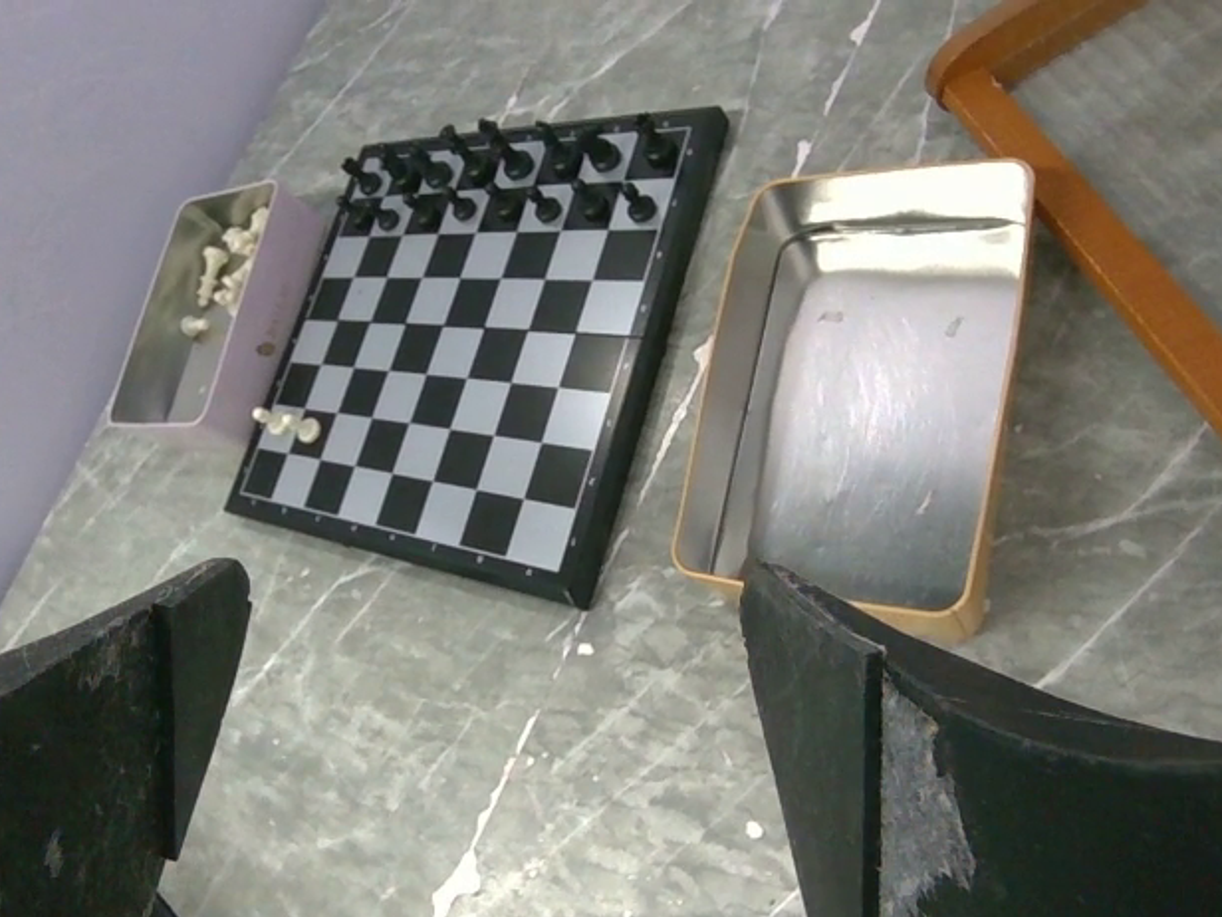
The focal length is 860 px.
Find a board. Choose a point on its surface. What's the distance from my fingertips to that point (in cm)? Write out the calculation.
Where the fingertips would meet: pixel (492, 580), depth ≈ 14.9 cm
Board: pixel (471, 358), depth ≈ 50.4 cm
Forward = object depth - fingertip depth = 50.4 - 14.9 = 35.5 cm
Right of the fingertips ≈ -2.6 cm
Down from the fingertips ≈ -8.5 cm
Straight-line distance = √(forward² + right² + down²) = √(35.5² + (-2.6)² + (-8.5)²) = 36.6 cm
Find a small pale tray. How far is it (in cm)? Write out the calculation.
Location: (852, 417)
Edges: (711, 368), (1004, 405)
Span in the image = √((1004 - 711)² + (405 - 368)²) = 295 px
Actual span ≈ 12.3 cm
Depth = focal length × actual span / span in the image = 860 × 12.3 / 295 = 35.9 cm
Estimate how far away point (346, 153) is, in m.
0.668
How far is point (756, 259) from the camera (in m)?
0.412
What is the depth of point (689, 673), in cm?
39.3
